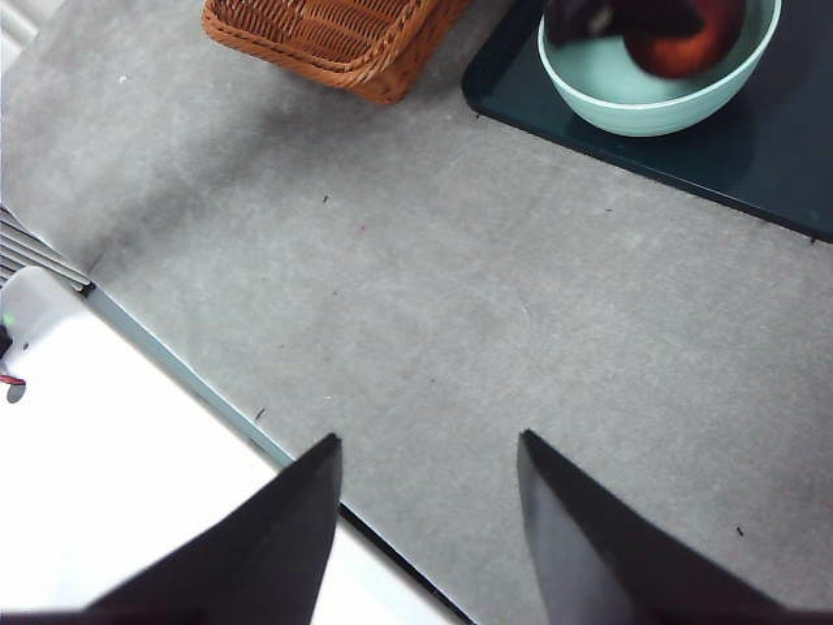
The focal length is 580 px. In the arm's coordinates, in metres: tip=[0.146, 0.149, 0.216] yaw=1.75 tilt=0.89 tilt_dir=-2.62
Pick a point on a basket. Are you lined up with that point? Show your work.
Basket: at (332, 39)
Where the gripper would land if lowered vertically: (581, 535)
Offset right in the picture: about -0.149 m
Offset up in the picture: about 0.367 m
Picture right, in the arm's axes = (cos(yaw), sin(yaw)) = (cos(1.75), sin(1.75)) = (-0.178, 0.984)
Picture up, in the arm's axes = (-sin(yaw), cos(yaw)) = (-0.984, -0.178)
Move = offset right * picture right + offset up * picture up = -0.149 * (-0.178, 0.984) + 0.367 * (-0.984, -0.178) = (-0.335, -0.212) m
Goal = tip + move = (0.146, 0.149) + (-0.335, -0.212) = (-0.189, -0.063) m
Length of the move = sqrt((-0.335)^2 + (-0.212)^2) = 0.396 m
Lined up (within 0.02 m)? 0.396 >= 0.02, so no
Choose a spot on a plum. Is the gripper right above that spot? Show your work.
Plum: at (689, 44)
Where the gripper would land if lowered vertically: (581, 535)
Offset right in the picture: about 0.089 m
Offset up in the picture: about 0.233 m
Picture right, in the arm's axes = (cos(yaw), sin(yaw)) = (cos(1.75), sin(1.75)) = (-0.178, 0.984)
Picture up, in the arm's axes = (-sin(yaw), cos(yaw)) = (-0.984, -0.178)
Move = offset right * picture right + offset up * picture up = 0.089 * (-0.178, 0.984) + 0.233 * (-0.984, -0.178) = (-0.245, 0.046) m
Goal = tip + move = (0.146, 0.149) + (-0.245, 0.046) = (-0.099, 0.195) m
Length of the move = sqrt((-0.245)^2 + 0.046^2) = 0.249 m
Lined up (within 0.02 m)? 0.249 >= 0.02, so no
